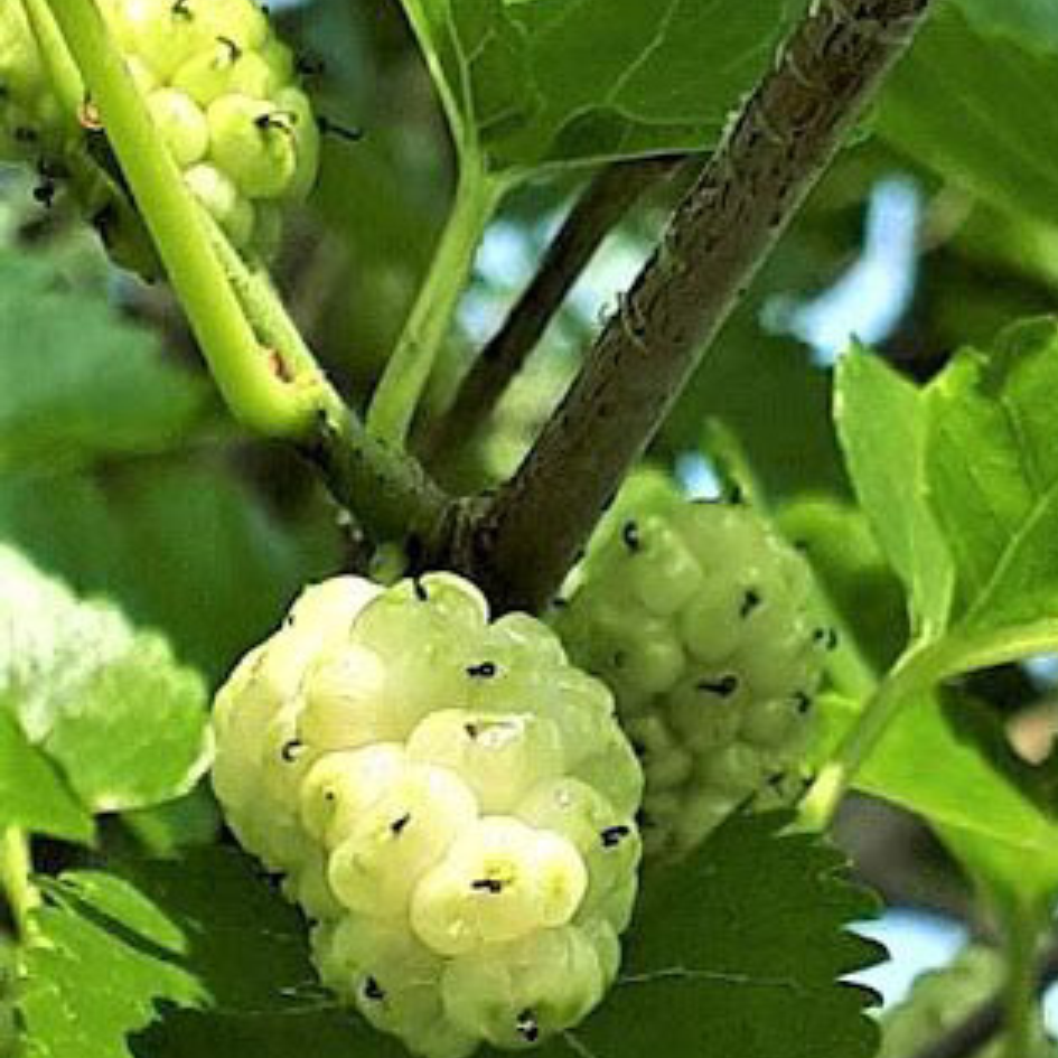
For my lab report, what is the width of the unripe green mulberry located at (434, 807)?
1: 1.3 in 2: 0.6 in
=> 2
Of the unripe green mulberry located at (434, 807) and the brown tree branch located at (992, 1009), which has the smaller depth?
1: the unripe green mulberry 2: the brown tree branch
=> 1
